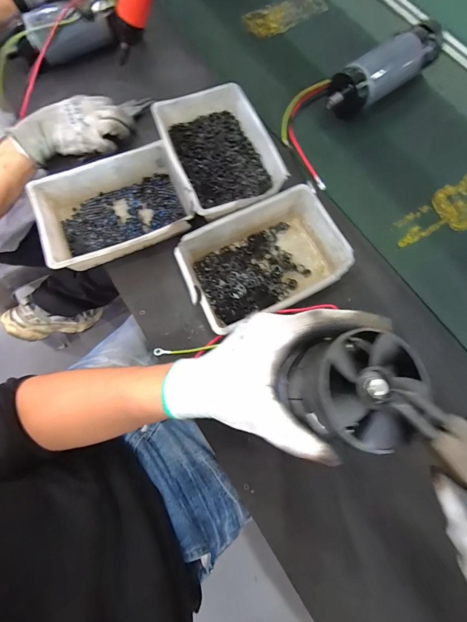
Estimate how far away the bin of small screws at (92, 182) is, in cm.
44.1
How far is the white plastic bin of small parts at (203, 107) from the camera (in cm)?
47.3
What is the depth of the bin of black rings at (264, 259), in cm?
41.7
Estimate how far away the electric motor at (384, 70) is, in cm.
53.6
